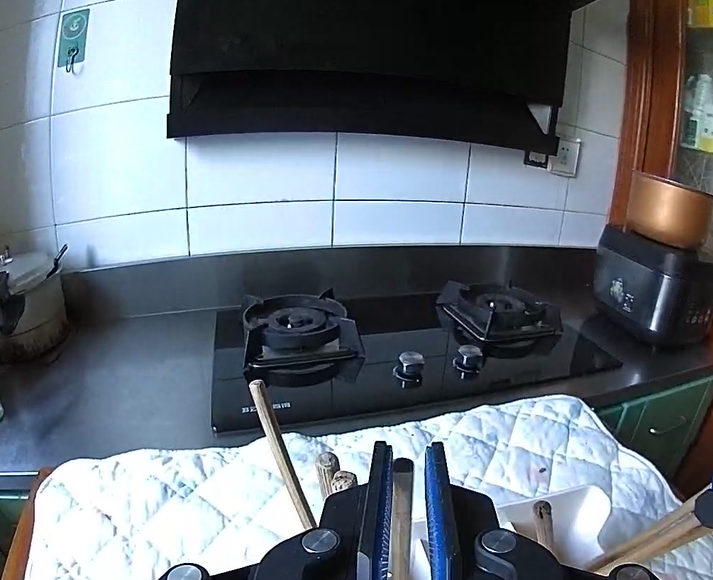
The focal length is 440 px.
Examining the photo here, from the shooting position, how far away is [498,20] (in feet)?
2.665

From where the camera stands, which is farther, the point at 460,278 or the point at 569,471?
the point at 460,278

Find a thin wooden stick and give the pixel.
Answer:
(401, 536)

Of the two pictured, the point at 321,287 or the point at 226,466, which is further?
the point at 321,287

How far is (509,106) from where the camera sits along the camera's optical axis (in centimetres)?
92.9

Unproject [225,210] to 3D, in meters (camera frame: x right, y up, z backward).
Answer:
(-0.285, 0.177, -0.918)

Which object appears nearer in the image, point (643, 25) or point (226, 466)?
point (226, 466)

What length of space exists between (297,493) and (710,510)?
19.4 centimetres

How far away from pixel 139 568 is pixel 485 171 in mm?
1051

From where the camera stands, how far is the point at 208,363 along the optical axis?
0.718 metres

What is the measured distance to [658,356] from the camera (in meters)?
0.777

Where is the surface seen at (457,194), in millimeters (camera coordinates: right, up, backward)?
(243, 239, -1038)

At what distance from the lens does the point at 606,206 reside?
116.1 centimetres

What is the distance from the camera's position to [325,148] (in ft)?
3.037

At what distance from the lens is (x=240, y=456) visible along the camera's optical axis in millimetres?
472

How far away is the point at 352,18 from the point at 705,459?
134.7 centimetres

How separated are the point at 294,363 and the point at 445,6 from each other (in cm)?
78.2

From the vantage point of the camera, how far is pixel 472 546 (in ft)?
0.237
